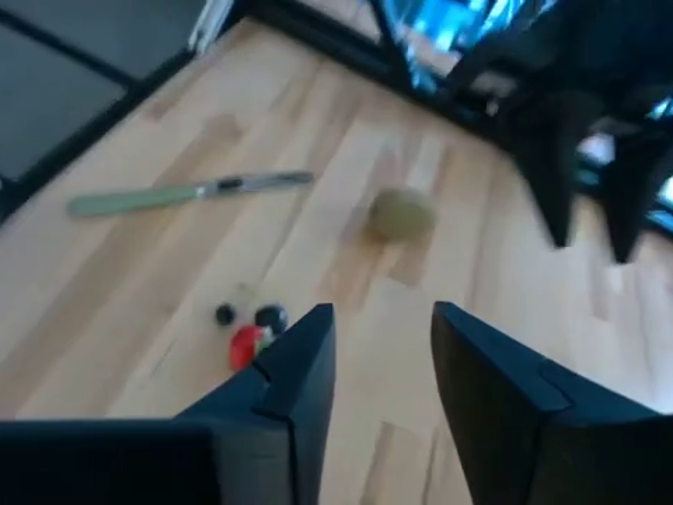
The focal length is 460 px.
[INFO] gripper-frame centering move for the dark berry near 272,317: Left: 6.9 centimeters; down: 11.2 centimeters
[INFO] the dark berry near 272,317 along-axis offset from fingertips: 20.6 centimeters
